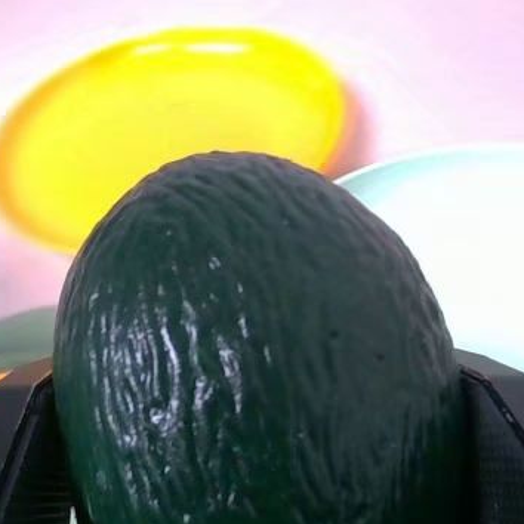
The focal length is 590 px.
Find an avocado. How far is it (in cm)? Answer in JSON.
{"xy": [256, 372], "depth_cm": 6.2}
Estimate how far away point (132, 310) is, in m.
0.069
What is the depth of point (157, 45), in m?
0.383
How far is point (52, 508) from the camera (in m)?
0.076
